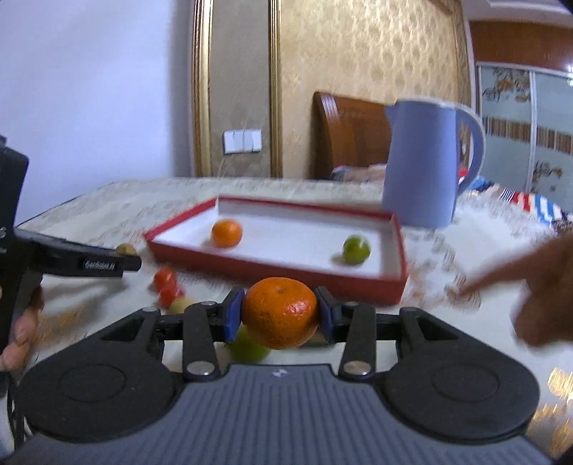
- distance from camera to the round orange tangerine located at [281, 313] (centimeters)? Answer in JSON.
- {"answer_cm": 11.2}
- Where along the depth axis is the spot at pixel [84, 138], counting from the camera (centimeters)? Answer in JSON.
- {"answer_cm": 81.6}
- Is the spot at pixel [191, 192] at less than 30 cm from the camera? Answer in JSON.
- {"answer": false}
